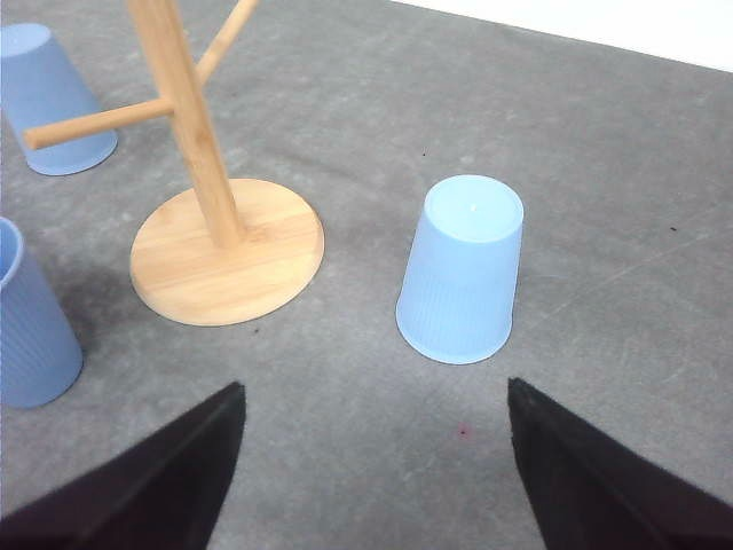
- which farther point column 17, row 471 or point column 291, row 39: Point column 291, row 39.
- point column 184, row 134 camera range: 323mm.
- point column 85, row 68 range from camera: 596mm.
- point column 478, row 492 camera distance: 300mm.
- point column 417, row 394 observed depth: 339mm.
